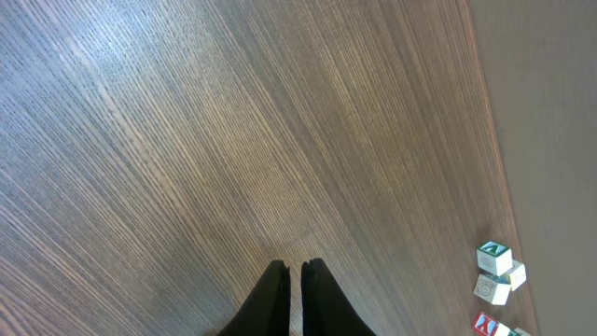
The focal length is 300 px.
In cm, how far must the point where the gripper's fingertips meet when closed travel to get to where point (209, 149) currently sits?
18.1

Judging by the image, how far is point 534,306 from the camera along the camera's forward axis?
508 millimetres

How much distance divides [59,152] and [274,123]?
0.162 metres

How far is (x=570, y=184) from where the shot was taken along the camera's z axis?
0.355 metres

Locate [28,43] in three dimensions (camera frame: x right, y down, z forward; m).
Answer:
(-0.176, -0.082, 0.195)

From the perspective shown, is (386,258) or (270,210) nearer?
(270,210)

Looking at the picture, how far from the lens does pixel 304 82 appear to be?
0.910 feet

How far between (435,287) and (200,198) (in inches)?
12.85

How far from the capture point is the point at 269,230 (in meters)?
0.286

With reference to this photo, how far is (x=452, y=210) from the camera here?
386 mm

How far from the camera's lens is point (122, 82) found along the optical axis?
8.66 inches

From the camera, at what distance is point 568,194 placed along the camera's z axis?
364 millimetres

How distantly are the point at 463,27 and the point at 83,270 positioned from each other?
440mm

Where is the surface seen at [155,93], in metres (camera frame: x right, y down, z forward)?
(-0.110, -0.057, 0.230)

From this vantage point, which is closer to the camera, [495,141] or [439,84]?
[439,84]

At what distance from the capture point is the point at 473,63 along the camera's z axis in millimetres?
359

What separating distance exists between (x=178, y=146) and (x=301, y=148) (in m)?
0.109

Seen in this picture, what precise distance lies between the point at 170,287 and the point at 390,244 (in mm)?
236

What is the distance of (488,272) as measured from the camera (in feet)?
1.395

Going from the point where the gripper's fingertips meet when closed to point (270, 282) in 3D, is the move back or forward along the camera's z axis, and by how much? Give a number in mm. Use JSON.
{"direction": "back", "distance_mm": 18}

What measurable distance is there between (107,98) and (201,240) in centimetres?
13.2

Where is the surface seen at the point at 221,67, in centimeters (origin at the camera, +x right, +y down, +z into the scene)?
(-6.4, -8.2, 24.6)

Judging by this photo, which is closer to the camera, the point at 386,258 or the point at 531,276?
the point at 386,258

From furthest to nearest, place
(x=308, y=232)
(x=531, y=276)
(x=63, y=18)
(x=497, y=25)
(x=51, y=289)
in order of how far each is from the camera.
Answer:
(x=531, y=276)
(x=497, y=25)
(x=308, y=232)
(x=51, y=289)
(x=63, y=18)

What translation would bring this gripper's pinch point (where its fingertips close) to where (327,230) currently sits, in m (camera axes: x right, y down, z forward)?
(0.030, 0.030, 0.218)

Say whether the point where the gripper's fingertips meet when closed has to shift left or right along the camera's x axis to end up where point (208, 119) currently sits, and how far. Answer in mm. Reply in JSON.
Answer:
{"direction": "left", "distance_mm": 74}

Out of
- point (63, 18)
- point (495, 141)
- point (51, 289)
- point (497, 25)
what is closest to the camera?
point (63, 18)
